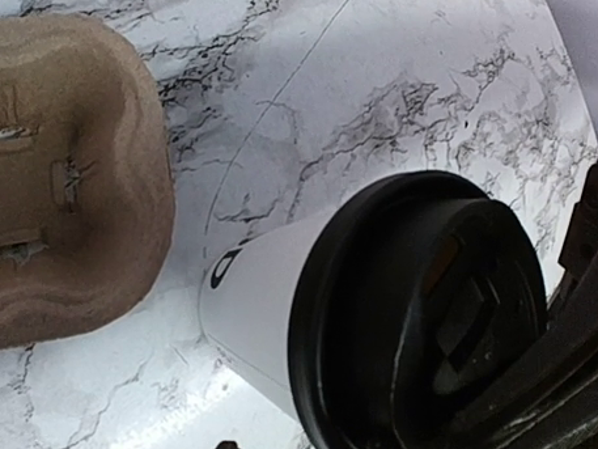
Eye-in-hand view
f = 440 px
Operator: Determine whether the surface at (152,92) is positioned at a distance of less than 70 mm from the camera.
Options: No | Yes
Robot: No
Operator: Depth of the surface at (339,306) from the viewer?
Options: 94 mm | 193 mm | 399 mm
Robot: 94 mm
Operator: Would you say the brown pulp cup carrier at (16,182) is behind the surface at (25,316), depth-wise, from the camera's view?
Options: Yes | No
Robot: Yes
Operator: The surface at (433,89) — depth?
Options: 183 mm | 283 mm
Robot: 283 mm
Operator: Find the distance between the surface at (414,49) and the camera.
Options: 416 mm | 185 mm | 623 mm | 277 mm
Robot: 277 mm
